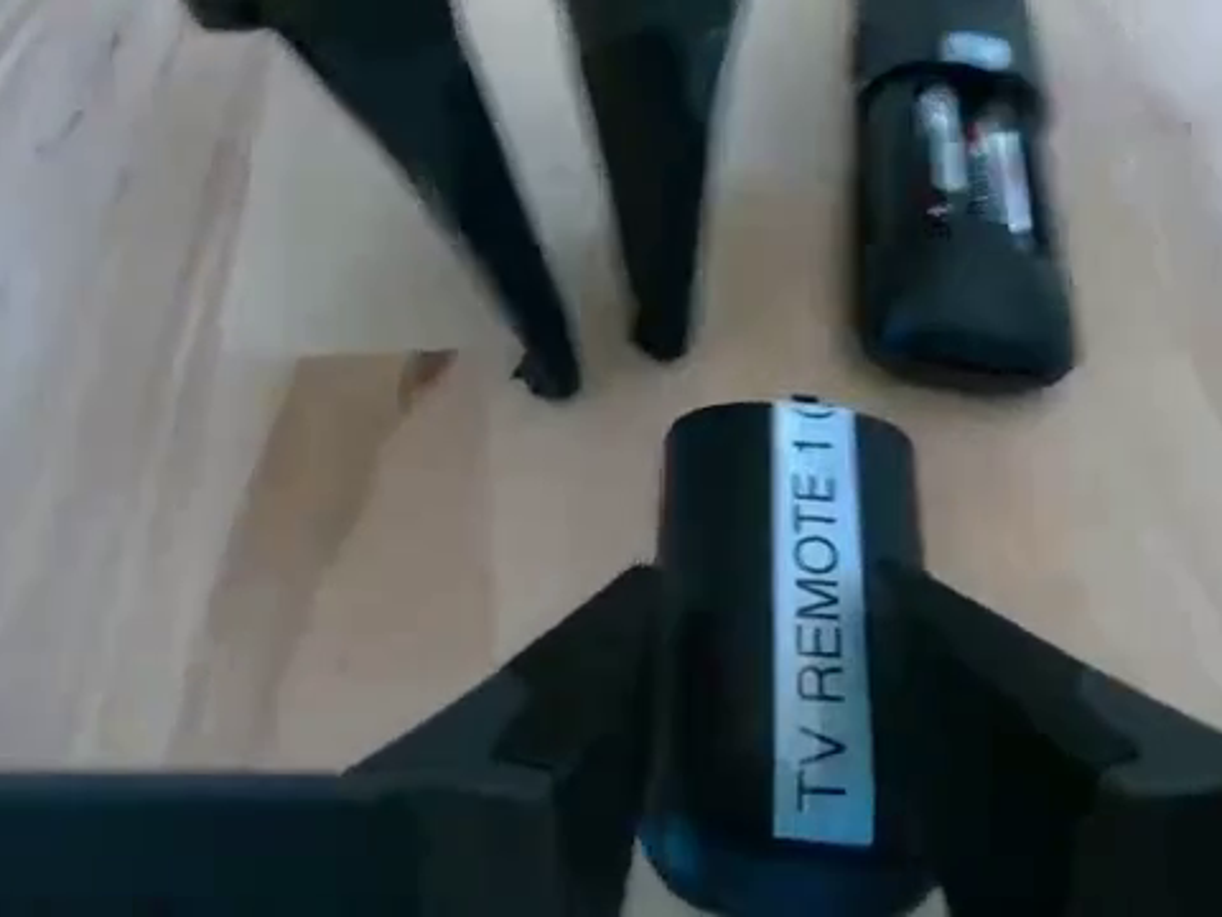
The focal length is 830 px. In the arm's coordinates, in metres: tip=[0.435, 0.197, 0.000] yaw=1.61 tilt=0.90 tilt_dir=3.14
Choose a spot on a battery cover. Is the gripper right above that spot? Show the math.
Battery cover: at (798, 625)
Going straight down, the gripper lands at: (775, 600)
Error right in the image ≈ 0.001 m
Error up in the image ≈ -0.007 m
Image right, in the arm's axes = (cos(yaw), sin(yaw)) = (cos(1.61), sin(1.61)) = (-0.039, 0.999)
Image up, in the arm's axes = (-sin(yaw), cos(yaw)) = (-0.999, -0.039)
Move = error right × image right + error up × image up = 0.001 × (-0.039, 0.999) + (-0.007) × (-0.999, -0.039) = (0.007, 0.001) m
Target = tip + move = (0.435, 0.197) + (0.007, 0.001) = (0.442, 0.198) m
Length of the move = √(0.007² + 0.001²) = 0.007 m
Lined up (within 0.02 m)? 0.007 < 0.02, so yes
